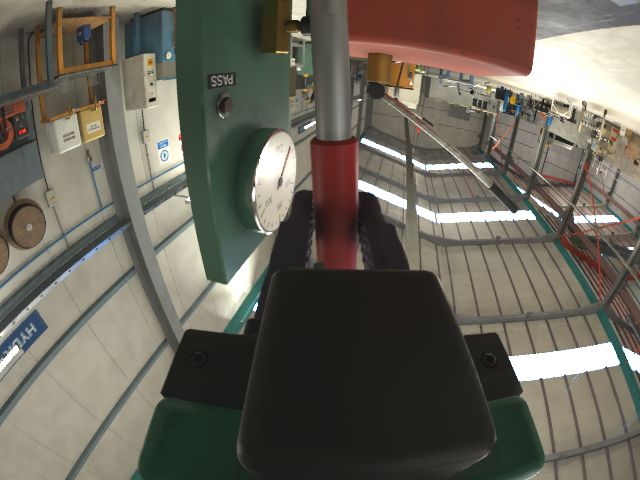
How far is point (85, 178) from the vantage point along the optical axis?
281.8 centimetres

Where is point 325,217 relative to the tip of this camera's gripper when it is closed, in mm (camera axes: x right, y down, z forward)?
(-6, 11, -31)

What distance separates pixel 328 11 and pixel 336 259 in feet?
0.380

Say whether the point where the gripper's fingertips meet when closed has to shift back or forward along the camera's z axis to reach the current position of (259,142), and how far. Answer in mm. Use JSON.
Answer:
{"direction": "forward", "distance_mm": 116}

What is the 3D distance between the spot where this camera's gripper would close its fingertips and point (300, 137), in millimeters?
11471

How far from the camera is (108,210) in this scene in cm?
332.8

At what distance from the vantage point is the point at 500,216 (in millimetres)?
16829

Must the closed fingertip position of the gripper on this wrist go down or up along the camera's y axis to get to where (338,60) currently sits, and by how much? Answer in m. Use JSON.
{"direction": "up", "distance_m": 0.051}

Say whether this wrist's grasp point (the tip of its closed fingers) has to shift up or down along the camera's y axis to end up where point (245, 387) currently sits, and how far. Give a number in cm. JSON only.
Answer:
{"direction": "down", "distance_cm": 5.1}

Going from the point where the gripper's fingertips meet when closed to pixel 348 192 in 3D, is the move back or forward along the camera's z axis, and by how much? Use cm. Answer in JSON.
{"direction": "back", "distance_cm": 3.8}

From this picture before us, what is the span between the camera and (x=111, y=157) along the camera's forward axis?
302.2 centimetres

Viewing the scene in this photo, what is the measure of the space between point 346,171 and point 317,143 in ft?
0.058

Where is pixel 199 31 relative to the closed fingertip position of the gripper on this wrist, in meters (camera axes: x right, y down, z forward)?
(-0.103, -0.142, 0.003)

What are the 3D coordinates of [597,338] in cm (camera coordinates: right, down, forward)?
(1137.8, 403.9, 736.7)

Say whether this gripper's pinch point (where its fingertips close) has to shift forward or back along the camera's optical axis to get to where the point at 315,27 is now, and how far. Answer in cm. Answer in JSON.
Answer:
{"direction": "back", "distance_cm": 7.2}

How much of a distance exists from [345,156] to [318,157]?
0.47 inches

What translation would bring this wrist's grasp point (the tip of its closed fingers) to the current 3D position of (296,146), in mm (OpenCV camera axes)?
(-913, -3575, 10487)

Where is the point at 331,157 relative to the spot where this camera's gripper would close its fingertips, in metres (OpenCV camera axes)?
(-0.004, -0.014, -0.048)

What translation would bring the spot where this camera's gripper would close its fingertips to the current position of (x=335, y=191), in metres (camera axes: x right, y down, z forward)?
(-0.002, 0.000, -0.040)

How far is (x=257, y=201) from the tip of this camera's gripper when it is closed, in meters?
0.145
